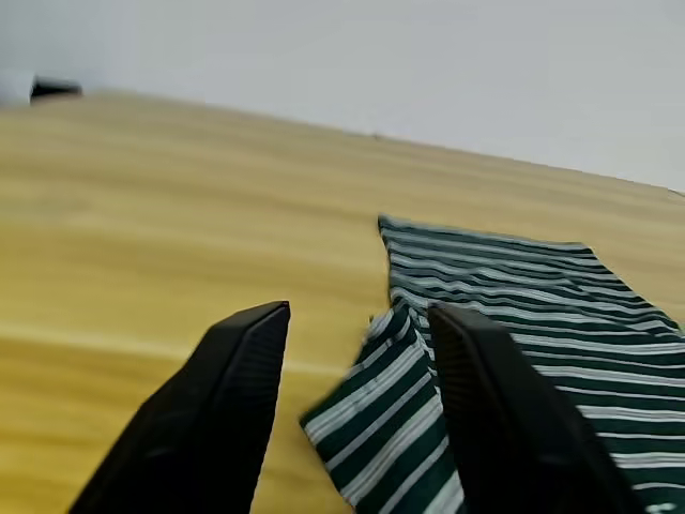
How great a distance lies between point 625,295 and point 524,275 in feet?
0.41

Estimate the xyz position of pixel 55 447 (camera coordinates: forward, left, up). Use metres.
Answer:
(0.172, 0.157, -0.091)

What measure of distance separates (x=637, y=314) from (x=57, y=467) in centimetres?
51.0

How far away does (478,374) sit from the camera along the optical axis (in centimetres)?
6.2

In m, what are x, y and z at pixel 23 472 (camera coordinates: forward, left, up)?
(0.160, 0.165, -0.100)

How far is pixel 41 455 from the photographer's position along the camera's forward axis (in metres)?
0.17

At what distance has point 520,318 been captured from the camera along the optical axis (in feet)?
1.03

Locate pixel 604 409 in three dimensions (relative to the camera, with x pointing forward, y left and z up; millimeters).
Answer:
(241, -191, -99)

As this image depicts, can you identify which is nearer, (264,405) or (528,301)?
(264,405)

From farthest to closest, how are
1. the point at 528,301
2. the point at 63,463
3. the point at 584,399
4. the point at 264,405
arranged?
the point at 528,301, the point at 584,399, the point at 63,463, the point at 264,405

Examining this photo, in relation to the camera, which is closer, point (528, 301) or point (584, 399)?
point (584, 399)

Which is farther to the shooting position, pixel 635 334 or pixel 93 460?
pixel 635 334

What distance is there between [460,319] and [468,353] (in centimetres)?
1.2

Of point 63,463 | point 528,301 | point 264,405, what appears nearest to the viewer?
point 264,405

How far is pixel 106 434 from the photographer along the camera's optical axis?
181mm

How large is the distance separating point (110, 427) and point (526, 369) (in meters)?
0.22

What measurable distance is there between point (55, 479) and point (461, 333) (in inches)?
8.46

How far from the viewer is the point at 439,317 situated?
0.09m

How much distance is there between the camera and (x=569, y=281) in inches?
15.15

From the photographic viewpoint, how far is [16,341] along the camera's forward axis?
0.21m

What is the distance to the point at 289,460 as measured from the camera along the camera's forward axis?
7.32 inches

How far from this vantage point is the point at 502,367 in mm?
62

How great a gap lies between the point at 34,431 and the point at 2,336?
0.266 ft
